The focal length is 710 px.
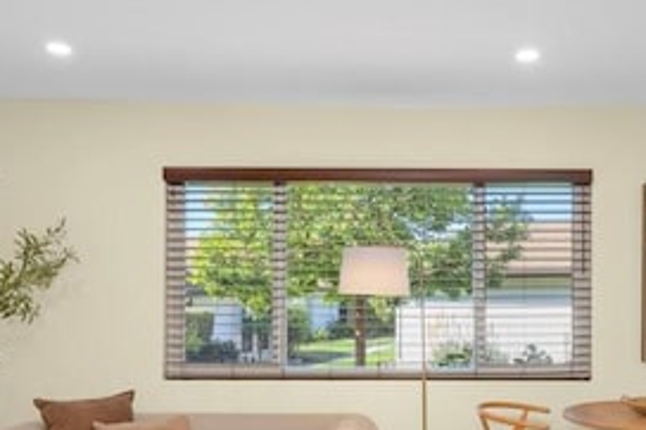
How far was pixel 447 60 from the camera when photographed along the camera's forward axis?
3590mm

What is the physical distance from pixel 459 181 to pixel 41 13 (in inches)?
91.3

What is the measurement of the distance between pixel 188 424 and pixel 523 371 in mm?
1997

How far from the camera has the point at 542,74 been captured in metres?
3.75

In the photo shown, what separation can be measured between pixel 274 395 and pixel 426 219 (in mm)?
1416

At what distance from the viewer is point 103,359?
14.8ft

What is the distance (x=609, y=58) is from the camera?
3454mm

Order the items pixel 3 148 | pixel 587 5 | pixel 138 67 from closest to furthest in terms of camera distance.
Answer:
1. pixel 587 5
2. pixel 138 67
3. pixel 3 148

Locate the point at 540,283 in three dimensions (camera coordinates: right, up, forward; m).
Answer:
(1.35, -0.43, 4.25)

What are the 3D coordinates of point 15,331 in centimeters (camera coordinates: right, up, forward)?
(-180, -72, 455)

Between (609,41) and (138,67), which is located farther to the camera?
(138,67)

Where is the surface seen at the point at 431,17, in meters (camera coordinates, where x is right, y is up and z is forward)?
(0.47, 0.82, 3.09)

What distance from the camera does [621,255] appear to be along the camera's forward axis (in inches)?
164

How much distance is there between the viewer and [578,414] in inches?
129

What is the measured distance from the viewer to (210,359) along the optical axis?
447 cm

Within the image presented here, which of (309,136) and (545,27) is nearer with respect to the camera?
(545,27)

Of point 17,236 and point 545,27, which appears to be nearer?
point 545,27

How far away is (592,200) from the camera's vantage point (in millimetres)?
4232

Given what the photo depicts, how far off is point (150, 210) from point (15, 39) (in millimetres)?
1258

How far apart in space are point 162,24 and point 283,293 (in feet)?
5.74

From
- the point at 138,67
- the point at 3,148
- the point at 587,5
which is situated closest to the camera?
the point at 587,5

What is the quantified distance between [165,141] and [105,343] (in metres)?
1.28

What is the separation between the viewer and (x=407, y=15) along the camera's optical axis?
10.1 ft
